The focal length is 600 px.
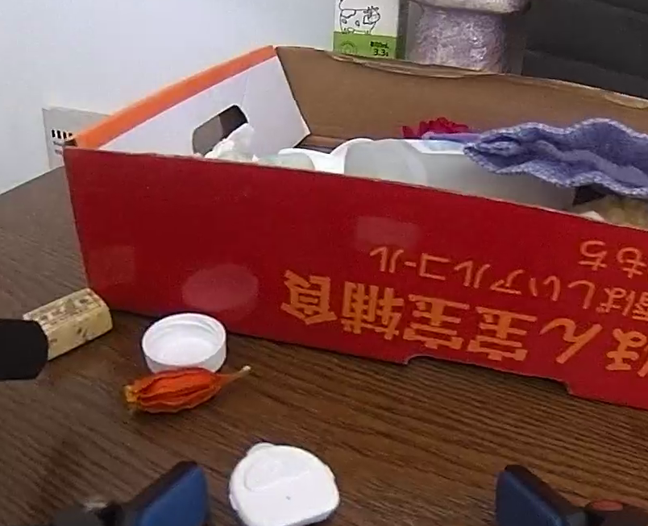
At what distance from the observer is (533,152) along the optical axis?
0.612ft

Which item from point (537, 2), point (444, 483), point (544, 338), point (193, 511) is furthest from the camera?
point (537, 2)

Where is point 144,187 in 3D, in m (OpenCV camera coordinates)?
(-0.062, -0.027, 0.200)

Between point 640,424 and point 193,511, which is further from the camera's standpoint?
point 640,424

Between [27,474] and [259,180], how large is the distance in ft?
0.39

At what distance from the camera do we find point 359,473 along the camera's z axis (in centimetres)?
16.9

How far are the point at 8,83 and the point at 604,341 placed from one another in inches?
55.16

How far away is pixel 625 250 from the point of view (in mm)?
162

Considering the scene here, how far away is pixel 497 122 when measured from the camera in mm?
373

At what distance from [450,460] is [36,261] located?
8.70 inches

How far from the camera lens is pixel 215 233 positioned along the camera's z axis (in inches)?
7.91

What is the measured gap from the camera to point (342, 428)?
0.19 metres

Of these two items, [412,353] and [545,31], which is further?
[545,31]

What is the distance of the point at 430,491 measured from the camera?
16.3 centimetres

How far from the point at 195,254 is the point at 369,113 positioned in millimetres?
225

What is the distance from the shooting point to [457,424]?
18.7cm

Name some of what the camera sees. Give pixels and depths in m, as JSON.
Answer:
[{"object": "wrapped tan block", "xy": [72, 318], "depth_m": 0.216}, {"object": "dried orange bud", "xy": [180, 390], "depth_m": 0.185}, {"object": "red box", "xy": [433, 305], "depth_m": 0.192}, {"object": "worktop", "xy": [433, 460], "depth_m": 0.174}, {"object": "white bottle cap", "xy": [184, 342], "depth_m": 0.207}]

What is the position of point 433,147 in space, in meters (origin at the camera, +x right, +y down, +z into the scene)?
(0.040, -0.043, 0.216)
